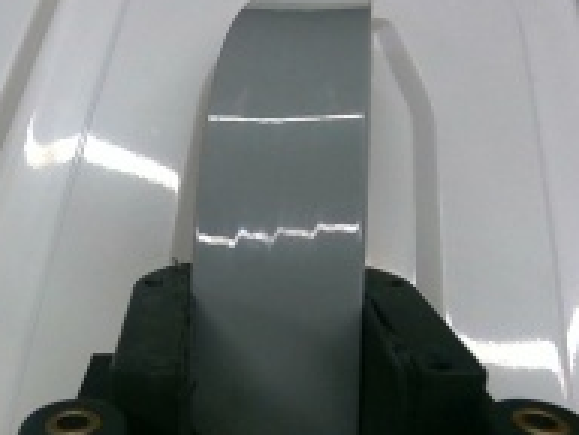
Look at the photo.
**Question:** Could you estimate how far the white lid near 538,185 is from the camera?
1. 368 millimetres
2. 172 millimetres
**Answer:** 2. 172 millimetres

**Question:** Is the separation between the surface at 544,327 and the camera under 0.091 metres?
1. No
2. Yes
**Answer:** 1. No

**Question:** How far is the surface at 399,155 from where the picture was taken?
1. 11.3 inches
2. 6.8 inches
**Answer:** 2. 6.8 inches

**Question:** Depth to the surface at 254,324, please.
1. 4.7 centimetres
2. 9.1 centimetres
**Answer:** 2. 9.1 centimetres

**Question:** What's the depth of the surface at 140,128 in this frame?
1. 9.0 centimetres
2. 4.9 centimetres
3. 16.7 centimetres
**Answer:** 3. 16.7 centimetres

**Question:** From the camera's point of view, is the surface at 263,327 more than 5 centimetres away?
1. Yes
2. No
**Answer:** 1. Yes

